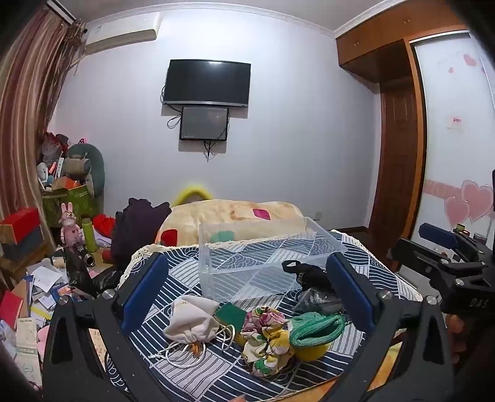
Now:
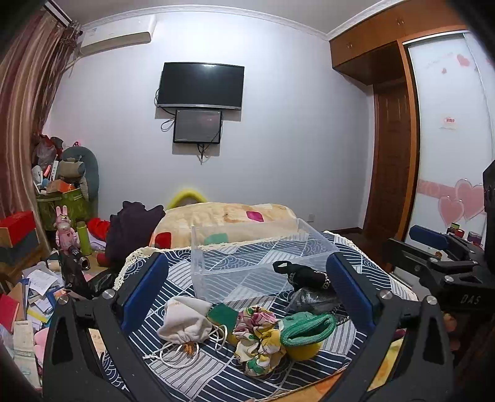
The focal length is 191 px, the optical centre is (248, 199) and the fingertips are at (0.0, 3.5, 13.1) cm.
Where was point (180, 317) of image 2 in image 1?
[187, 317]
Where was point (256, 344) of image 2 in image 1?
[264, 345]
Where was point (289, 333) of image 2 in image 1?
[299, 334]
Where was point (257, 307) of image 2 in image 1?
[266, 307]
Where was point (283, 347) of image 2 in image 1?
[291, 348]
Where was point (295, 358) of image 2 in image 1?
[303, 359]
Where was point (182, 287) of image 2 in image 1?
[189, 285]
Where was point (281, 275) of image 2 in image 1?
[289, 274]
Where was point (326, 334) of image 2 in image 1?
[335, 335]
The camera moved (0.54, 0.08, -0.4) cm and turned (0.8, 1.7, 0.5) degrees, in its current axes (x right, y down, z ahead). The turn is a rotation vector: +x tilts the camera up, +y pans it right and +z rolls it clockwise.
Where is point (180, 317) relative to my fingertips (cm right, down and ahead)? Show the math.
In image 1: (187, 317)
Lens distortion: too large to triangulate
Estimated depth ≈ 19.2 cm
Right of the camera ≈ -8.4 cm
Down from the camera ≈ 14.6 cm
Offset = (right, down, depth) - fingertips = (-8.4, 14.6, 19.2) - (0.0, 3.5, 13.1) = (-8.4, 11.1, 6.1) cm
Is that point where the fingertips would close? no
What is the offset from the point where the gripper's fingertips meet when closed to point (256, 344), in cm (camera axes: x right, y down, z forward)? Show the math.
In image 1: (264, 345)
Lens distortion: too large to triangulate
Estimated depth ≈ 16.7 cm
Right of the camera ≈ 1.0 cm
Down from the camera ≈ 16.2 cm
Offset = (right, down, depth) - fingertips = (1.0, 16.2, 16.7) - (0.0, 3.5, 13.1) = (1.0, 12.7, 3.6) cm
Is that point where the fingertips would close? no
